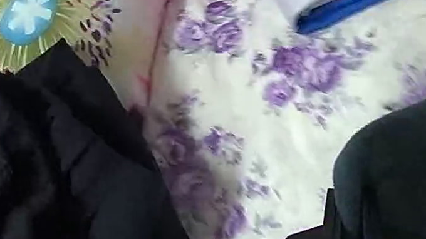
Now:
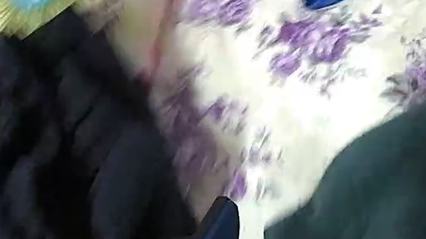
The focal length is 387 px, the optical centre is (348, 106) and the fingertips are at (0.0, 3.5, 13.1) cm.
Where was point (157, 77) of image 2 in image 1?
[151, 109]
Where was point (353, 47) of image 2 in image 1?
[348, 74]
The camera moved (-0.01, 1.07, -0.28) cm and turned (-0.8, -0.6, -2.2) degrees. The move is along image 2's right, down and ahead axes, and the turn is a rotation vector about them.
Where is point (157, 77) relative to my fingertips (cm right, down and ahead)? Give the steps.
In image 1: (151, 109)
Lens distortion: too large to triangulate
Estimated depth: about 21.1 cm
Right of the camera: about -11.4 cm
Down from the camera: about -1.7 cm
Offset = (right, down, depth) - fingertips = (-11.4, -1.7, 21.1) - (0.0, 3.5, 13.1) = (-11.4, -5.2, 8.0) cm
Would the fingertips close on that exact spot? no
